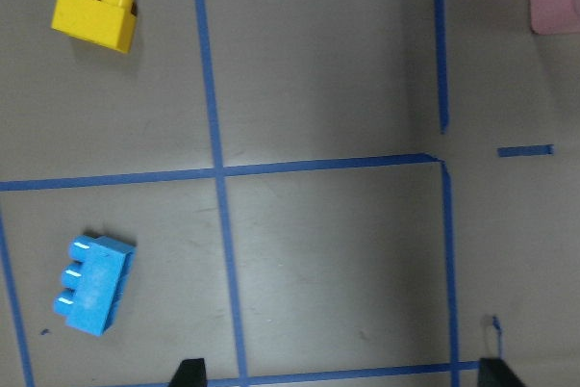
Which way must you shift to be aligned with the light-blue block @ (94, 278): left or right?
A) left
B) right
A

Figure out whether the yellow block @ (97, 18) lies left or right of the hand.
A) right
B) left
B

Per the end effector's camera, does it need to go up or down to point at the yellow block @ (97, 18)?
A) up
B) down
A

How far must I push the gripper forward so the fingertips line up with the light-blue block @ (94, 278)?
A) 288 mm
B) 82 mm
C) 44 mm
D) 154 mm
A

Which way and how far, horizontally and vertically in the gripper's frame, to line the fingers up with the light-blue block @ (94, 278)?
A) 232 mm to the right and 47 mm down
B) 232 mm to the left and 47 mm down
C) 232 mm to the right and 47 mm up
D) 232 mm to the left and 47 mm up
B

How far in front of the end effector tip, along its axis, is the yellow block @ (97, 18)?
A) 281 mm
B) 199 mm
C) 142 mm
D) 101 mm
A

